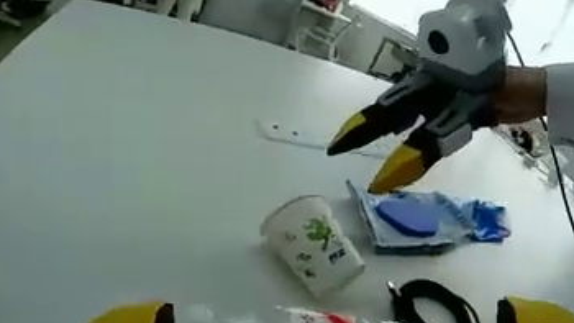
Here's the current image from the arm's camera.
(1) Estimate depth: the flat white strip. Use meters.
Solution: 0.574
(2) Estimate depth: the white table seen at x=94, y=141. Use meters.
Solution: 0.321
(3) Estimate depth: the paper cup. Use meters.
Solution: 0.282
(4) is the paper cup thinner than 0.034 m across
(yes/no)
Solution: no
